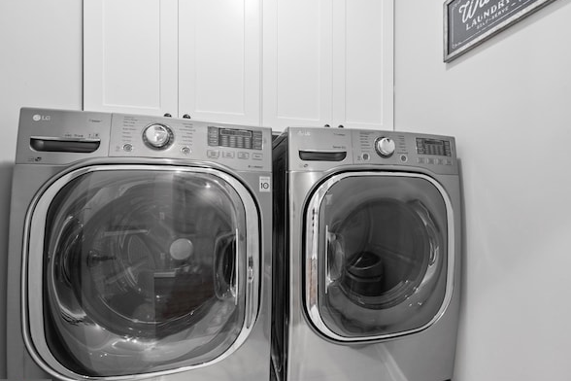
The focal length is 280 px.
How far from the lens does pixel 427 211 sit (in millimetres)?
1038

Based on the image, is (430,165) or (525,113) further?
(430,165)

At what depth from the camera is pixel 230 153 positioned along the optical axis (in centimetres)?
92

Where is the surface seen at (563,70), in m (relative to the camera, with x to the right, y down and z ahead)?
(0.79, -0.34, 0.78)

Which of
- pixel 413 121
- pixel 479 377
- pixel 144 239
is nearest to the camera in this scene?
pixel 144 239

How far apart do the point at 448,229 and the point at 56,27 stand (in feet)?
5.53

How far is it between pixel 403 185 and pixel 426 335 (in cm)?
57

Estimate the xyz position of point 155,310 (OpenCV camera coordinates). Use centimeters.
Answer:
(-39, 36, 86)

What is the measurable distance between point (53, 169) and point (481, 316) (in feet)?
4.84

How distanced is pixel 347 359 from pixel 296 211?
0.55 m

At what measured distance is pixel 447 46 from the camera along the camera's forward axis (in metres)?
1.18

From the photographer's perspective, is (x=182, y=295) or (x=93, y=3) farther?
(x=93, y=3)

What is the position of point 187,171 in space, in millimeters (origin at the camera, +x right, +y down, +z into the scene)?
(-292, -57, 869)

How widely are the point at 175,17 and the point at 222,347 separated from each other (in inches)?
51.7

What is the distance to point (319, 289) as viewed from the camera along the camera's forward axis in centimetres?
92

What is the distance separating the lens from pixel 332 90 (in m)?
1.43

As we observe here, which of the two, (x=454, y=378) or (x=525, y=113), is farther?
(x=454, y=378)

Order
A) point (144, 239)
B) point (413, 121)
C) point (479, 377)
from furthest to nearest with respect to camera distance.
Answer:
point (413, 121)
point (479, 377)
point (144, 239)

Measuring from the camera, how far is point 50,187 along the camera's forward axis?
2.60 ft

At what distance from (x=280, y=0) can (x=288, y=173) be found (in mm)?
947

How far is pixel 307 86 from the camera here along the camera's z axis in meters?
1.40

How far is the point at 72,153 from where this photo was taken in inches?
32.2

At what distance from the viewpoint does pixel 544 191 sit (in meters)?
0.82
